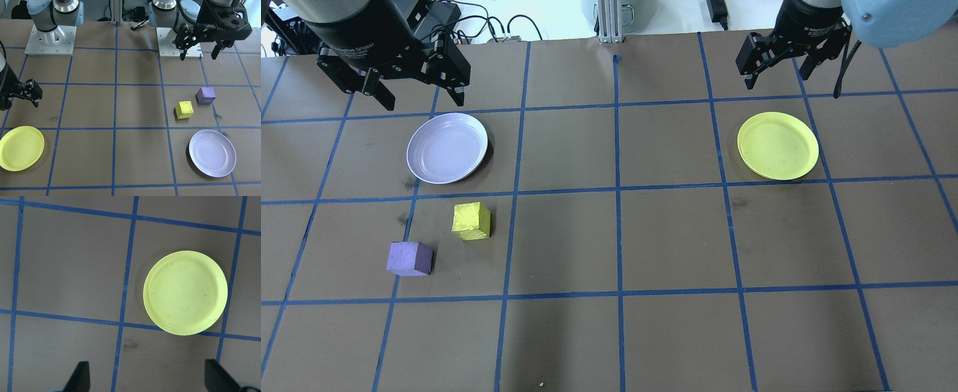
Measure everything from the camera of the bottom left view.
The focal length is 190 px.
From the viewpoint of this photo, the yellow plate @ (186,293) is 42.7 centimetres away.
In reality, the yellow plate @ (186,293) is 18.7 centimetres wide.
